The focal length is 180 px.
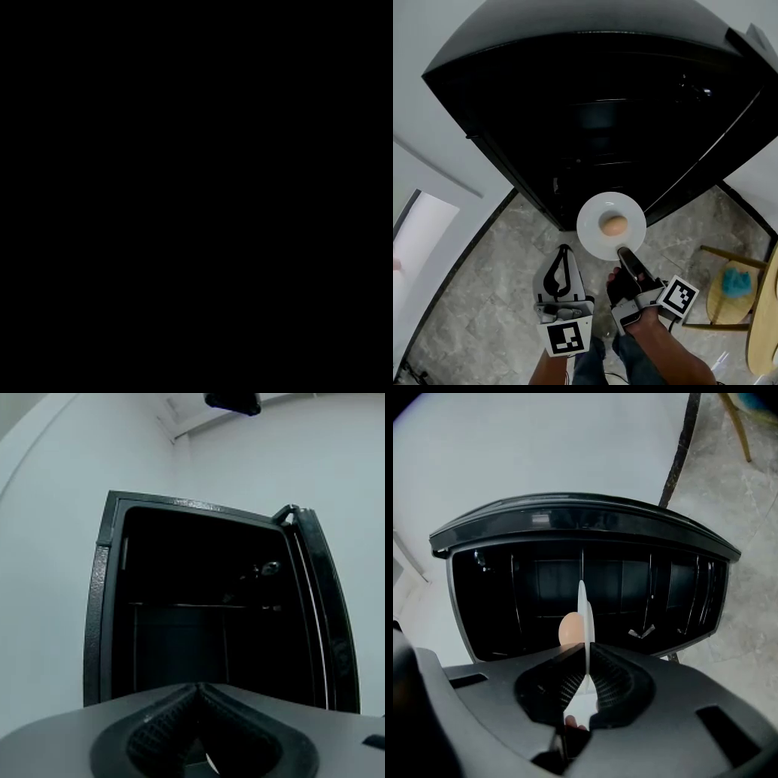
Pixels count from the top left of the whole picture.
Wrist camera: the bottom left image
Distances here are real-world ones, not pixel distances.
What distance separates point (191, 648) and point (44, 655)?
423 millimetres

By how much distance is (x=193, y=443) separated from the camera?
1508 millimetres

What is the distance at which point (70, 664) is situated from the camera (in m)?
0.46

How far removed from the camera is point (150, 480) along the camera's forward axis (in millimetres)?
913

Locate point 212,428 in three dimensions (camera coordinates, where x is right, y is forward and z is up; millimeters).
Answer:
(188, 1525, 1566)

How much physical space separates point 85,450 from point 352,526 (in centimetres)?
127.0

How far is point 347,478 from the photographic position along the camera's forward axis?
0.81 meters

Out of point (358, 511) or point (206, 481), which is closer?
point (358, 511)

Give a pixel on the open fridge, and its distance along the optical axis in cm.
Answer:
[210, 614], 61.1 cm

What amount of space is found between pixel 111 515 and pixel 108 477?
1.810 ft

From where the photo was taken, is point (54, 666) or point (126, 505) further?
point (54, 666)

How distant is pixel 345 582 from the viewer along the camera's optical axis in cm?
72.1

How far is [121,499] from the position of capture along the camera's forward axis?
12.36 inches

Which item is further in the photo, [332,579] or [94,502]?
[94,502]

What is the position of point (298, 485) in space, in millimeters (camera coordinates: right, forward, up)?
(638, 961, 617)

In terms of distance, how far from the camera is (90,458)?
1.952 ft

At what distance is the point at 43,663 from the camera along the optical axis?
15.56 inches

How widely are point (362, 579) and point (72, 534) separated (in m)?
1.20
